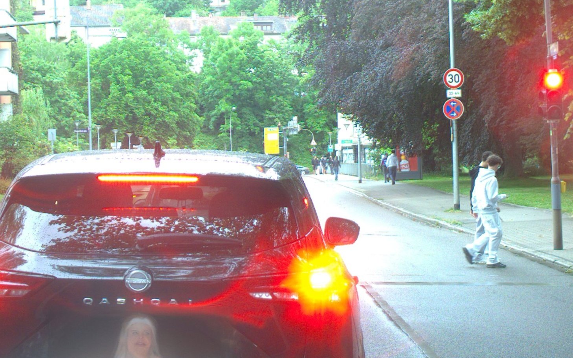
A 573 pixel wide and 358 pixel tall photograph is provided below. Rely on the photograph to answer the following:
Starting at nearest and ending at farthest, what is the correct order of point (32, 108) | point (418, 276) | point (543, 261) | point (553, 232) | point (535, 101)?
1. point (418, 276)
2. point (543, 261)
3. point (553, 232)
4. point (535, 101)
5. point (32, 108)

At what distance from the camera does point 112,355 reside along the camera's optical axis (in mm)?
5140

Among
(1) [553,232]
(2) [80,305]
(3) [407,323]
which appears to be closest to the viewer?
(2) [80,305]

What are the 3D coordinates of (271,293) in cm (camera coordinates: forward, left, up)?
(516, 6, -44)

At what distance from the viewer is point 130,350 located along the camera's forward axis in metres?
5.12

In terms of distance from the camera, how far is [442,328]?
1310cm

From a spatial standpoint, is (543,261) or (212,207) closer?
(212,207)

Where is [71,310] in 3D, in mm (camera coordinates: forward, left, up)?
(5131, 822, -499)

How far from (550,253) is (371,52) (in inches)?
1411

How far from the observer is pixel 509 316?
14.0m

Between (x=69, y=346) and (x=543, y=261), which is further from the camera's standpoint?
(x=543, y=261)

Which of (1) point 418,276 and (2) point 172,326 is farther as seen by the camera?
(1) point 418,276

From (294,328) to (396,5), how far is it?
53217 millimetres

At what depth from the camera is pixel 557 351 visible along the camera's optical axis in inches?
453

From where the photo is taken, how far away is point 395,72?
2123 inches

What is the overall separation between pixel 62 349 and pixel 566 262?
1701cm

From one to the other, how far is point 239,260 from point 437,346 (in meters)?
6.69

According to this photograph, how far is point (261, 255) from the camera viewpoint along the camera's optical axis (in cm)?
514

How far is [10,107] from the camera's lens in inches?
2658

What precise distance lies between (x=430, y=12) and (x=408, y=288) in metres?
32.9

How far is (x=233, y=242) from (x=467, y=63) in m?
42.9

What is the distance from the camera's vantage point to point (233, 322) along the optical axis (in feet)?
17.0

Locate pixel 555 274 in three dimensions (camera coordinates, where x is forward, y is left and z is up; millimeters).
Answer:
(19627, -3919, -1381)
